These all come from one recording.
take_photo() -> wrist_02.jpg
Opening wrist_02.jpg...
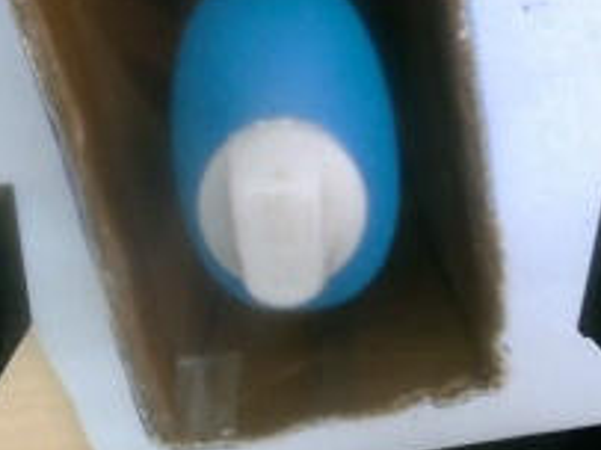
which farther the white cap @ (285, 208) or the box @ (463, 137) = the box
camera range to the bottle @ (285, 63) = 147 mm
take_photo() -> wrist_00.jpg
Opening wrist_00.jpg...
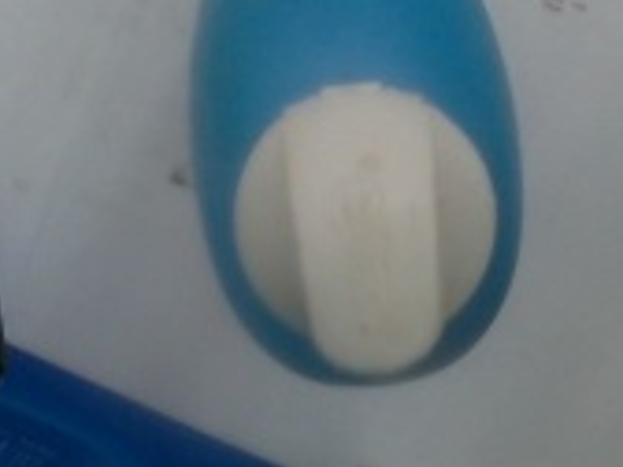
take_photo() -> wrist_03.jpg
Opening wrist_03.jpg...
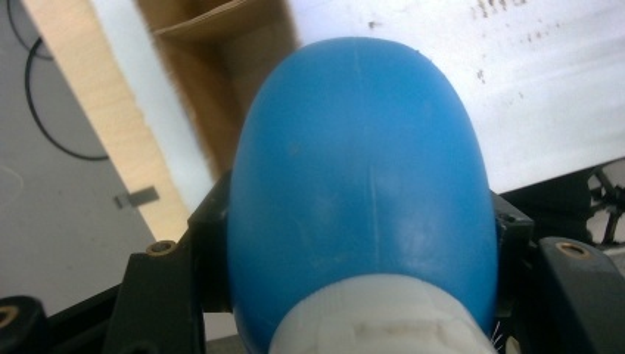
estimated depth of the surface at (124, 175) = 456 mm
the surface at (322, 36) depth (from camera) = 374 mm
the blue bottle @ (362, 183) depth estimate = 63 mm
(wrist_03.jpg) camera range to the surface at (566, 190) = 520 mm
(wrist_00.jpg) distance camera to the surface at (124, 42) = 281 mm
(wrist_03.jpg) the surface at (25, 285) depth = 1289 mm
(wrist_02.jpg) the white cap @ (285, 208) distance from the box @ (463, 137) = 52 mm
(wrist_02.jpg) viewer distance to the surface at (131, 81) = 203 mm
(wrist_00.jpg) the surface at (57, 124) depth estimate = 287 mm
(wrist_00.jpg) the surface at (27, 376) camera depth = 288 mm
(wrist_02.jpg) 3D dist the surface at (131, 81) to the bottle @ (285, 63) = 77 mm
